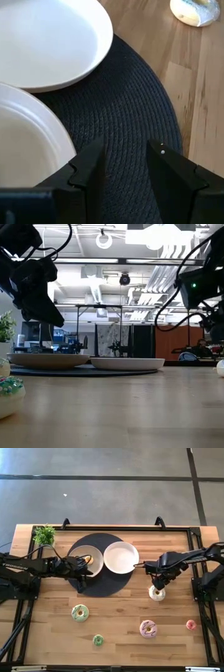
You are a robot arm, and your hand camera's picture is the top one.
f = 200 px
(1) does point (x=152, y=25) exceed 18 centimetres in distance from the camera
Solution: yep
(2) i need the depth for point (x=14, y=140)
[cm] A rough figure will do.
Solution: 18 centimetres
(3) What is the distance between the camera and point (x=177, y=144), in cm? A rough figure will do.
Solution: 22 centimetres
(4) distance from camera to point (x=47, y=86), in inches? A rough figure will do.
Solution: 8 inches
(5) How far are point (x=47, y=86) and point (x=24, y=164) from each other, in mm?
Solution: 77 millimetres
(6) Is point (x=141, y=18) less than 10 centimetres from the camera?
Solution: nope
